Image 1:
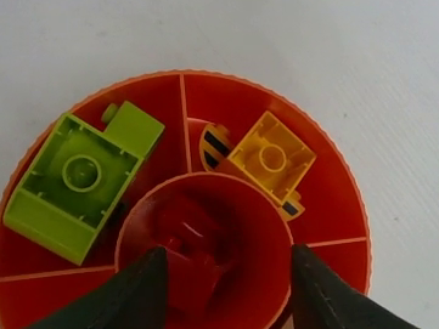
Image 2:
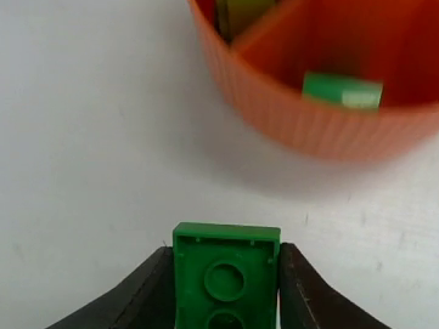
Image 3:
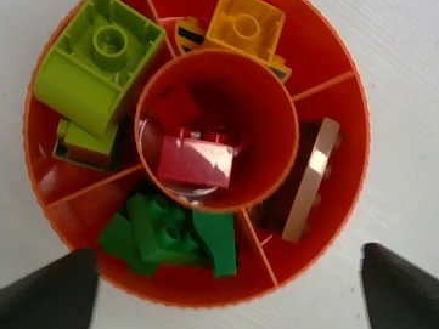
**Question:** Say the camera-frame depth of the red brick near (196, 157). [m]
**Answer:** 0.202 metres

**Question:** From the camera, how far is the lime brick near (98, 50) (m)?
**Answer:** 0.186 metres

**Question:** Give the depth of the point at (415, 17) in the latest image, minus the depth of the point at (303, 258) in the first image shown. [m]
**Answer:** 0.204 metres

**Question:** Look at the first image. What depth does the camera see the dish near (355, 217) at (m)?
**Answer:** 0.203 metres

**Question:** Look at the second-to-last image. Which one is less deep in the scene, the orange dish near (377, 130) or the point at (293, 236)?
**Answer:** the orange dish near (377, 130)

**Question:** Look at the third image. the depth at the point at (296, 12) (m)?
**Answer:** 0.224 metres

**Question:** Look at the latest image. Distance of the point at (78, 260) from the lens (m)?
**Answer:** 0.135 metres

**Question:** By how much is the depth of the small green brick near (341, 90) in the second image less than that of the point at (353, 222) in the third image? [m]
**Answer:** 0.114 metres

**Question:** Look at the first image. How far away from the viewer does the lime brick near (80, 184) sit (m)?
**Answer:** 0.173 metres

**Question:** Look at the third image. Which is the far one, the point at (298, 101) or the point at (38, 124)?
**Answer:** the point at (298, 101)

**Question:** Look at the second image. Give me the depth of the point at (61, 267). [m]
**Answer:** 0.247 metres

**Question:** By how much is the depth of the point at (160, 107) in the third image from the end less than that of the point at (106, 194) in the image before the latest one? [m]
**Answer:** 0.054 metres

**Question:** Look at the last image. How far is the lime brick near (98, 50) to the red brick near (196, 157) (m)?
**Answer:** 0.056 metres

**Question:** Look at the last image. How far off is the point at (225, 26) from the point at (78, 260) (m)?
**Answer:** 0.134 metres

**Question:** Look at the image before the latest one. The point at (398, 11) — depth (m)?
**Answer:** 0.173 metres

